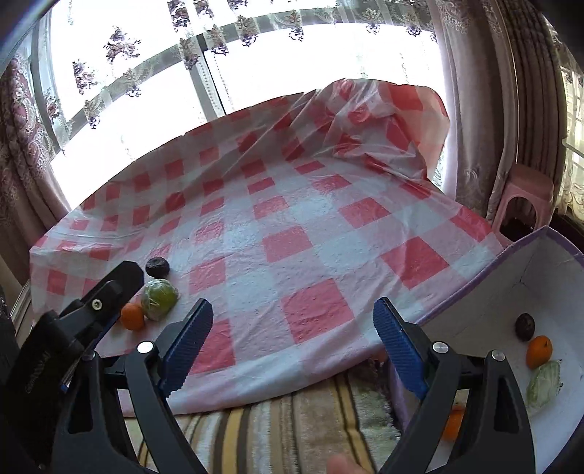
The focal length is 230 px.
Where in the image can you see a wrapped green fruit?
[544, 383]

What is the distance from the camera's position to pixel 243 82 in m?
0.562

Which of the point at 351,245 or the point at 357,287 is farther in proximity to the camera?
the point at 351,245

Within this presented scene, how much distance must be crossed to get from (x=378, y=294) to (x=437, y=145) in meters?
0.313

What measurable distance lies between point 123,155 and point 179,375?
0.797m

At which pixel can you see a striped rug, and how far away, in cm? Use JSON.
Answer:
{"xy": [277, 434], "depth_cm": 11.7}

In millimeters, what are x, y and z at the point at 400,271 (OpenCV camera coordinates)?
(105, 29, 204)

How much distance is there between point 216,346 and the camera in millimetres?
194

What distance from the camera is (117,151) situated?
54.3 cm

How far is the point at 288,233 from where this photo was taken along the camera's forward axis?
304 millimetres

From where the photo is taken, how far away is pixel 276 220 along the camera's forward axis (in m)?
0.337

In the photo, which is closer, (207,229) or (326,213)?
(326,213)

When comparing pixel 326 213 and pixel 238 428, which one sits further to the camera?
pixel 326 213

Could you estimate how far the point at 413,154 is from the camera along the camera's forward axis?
0.289 metres

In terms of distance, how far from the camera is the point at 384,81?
0.284 metres

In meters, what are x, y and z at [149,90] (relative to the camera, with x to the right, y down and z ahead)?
(-0.489, -0.513, 0.513)

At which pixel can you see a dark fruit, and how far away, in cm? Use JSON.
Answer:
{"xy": [157, 267], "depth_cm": 29.3}

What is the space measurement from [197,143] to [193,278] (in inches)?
17.86

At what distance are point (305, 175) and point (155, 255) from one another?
33.7cm

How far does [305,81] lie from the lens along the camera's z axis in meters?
0.606

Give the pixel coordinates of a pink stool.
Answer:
[527,194]
